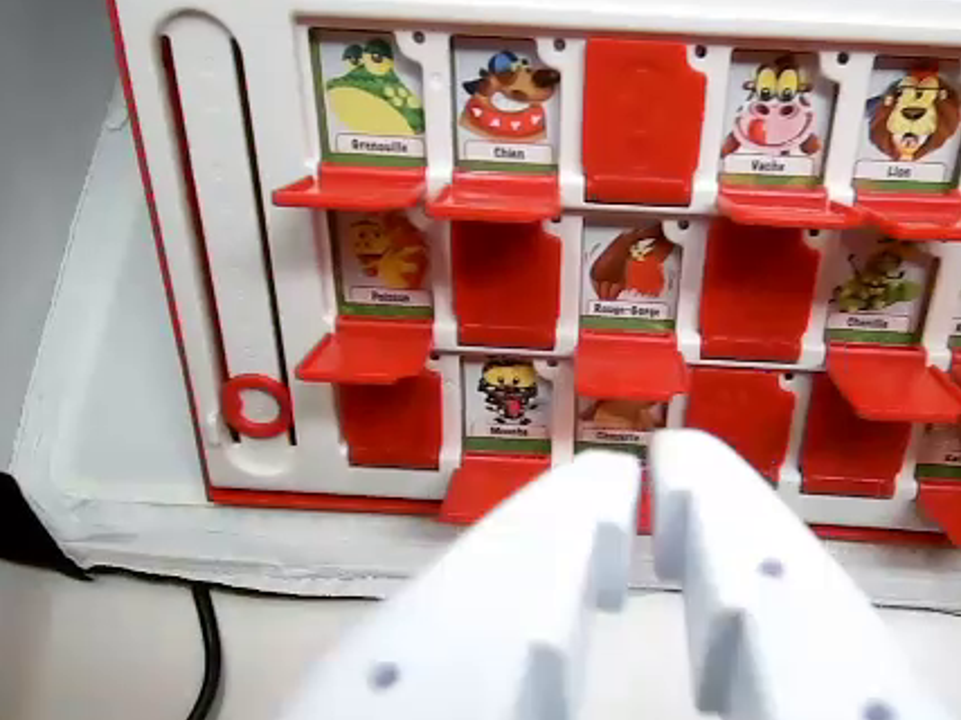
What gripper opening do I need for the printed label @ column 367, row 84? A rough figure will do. Approx. 25mm
